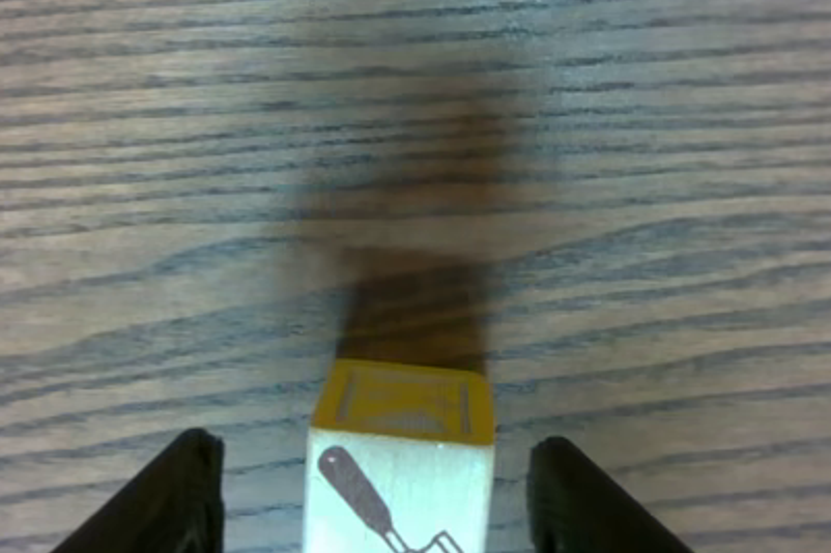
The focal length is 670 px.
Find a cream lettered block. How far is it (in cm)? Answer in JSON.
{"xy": [398, 464], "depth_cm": 10.5}
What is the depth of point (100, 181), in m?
0.13
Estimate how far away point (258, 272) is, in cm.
13.3
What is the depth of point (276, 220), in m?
0.13
